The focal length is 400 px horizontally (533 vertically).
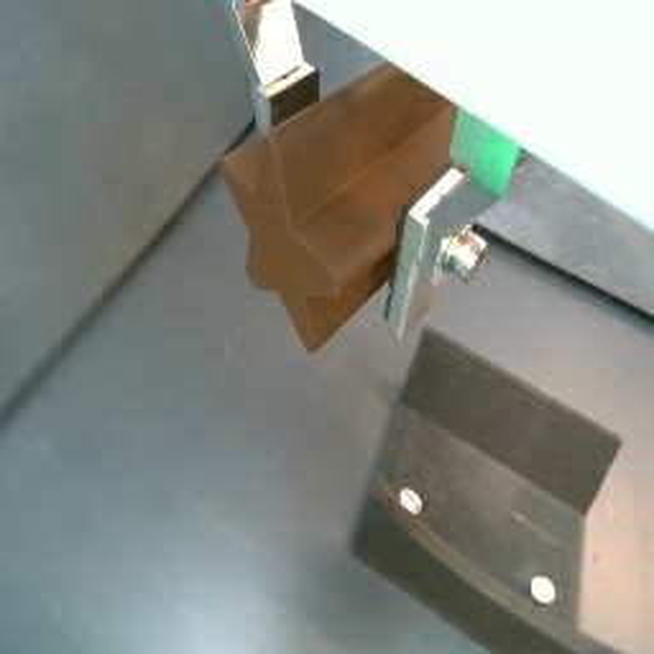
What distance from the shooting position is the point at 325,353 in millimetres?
279

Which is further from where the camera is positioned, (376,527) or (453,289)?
(453,289)

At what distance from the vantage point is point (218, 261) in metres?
0.308

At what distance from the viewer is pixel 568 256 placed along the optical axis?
12.50 inches

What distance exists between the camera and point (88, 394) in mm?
253

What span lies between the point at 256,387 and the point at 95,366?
0.106 m

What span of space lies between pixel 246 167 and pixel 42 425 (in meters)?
0.198

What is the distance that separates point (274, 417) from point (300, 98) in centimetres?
15.5

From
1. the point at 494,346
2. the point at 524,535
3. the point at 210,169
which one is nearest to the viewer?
the point at 524,535

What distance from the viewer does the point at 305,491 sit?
0.236 meters

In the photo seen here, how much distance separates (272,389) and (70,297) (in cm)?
14.2

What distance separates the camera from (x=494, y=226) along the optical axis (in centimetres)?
33.0

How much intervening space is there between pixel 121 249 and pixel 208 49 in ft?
0.511

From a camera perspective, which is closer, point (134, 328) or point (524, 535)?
point (524, 535)

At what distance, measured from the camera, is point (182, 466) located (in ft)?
0.779

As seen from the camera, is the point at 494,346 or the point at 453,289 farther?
the point at 453,289

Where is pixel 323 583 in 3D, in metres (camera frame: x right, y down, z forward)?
(0.002, 0.103, 0.215)

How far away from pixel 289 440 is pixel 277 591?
65mm

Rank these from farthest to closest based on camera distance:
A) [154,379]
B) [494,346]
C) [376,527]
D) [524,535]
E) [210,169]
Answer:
1. [210,169]
2. [494,346]
3. [154,379]
4. [524,535]
5. [376,527]

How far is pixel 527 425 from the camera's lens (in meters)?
0.237

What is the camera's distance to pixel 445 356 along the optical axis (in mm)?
246

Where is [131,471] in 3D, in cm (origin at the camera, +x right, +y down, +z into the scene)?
(-11.0, 6.3, 23.4)

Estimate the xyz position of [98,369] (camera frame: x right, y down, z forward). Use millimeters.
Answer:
(-145, 19, 261)
